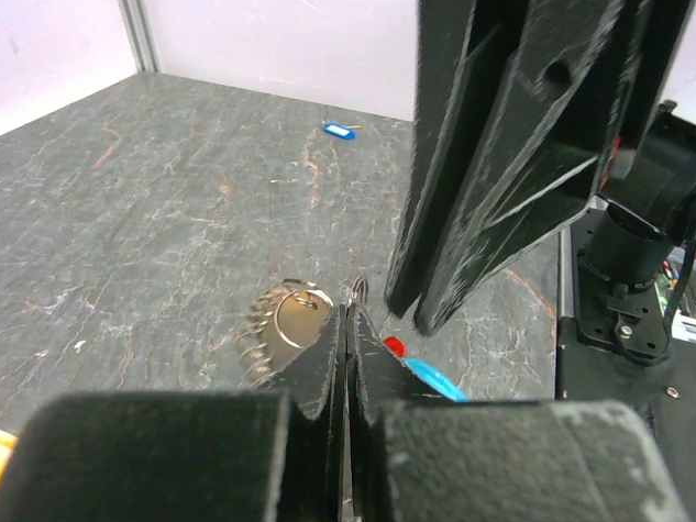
How far does the point at (x=131, y=69) lie from the point of view of this shot?
About 76.9 cm
Which would the camera see as farther away: the point at (x=97, y=17) or the point at (x=321, y=210)?
The point at (x=97, y=17)
At what distance from the camera does the point at (x=116, y=20) appear?
About 71.9 cm
Depth-wise, which is further back, the point at (x=506, y=479) or the point at (x=351, y=133)?
The point at (x=351, y=133)
What's the length of the vector from the point at (x=321, y=210) to the point at (x=97, y=17)?
About 54.5 cm
